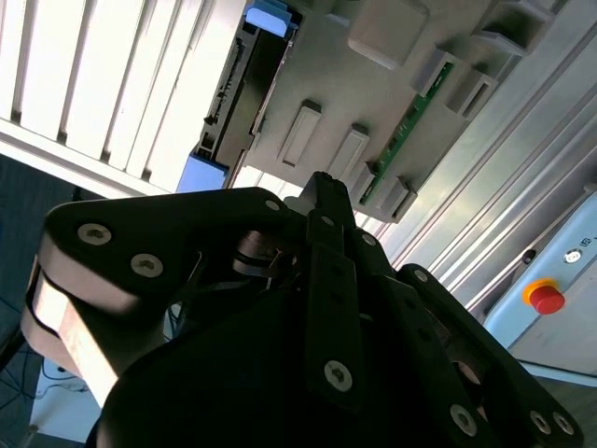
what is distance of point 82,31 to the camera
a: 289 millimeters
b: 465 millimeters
a
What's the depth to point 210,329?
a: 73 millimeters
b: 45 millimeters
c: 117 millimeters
a
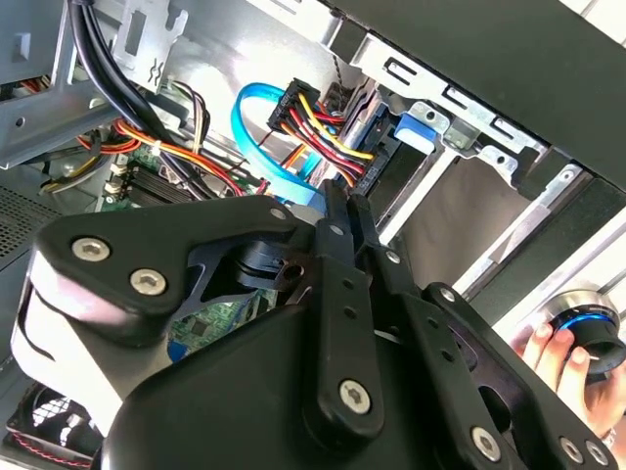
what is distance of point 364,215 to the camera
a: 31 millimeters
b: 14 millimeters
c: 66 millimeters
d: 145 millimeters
d
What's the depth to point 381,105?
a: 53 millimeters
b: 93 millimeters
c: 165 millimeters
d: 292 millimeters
c
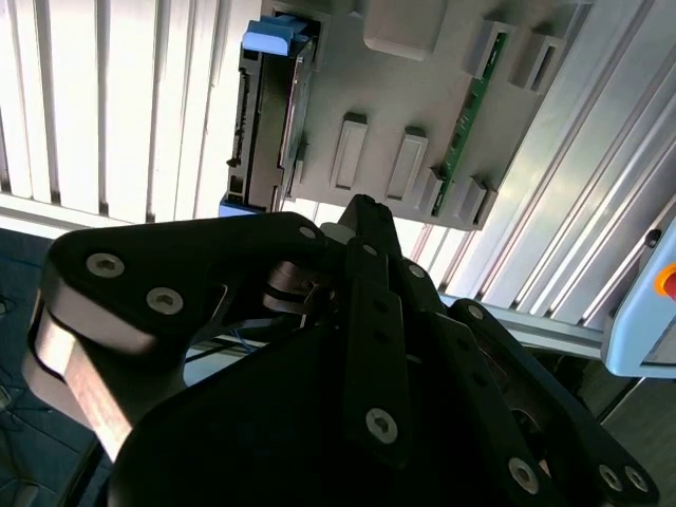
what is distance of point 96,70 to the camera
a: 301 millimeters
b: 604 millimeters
a
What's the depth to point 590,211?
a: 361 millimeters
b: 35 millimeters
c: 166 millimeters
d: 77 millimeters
a
